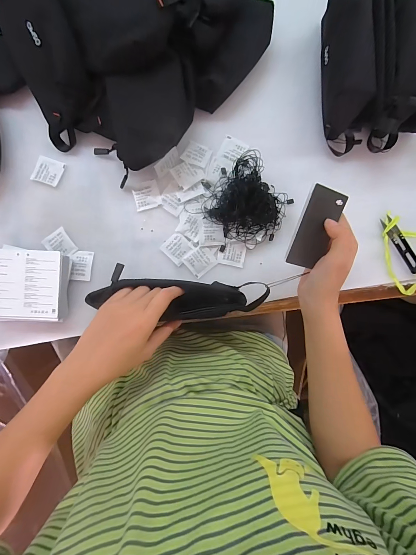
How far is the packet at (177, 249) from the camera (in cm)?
41.2
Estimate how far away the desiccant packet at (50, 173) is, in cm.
39.6
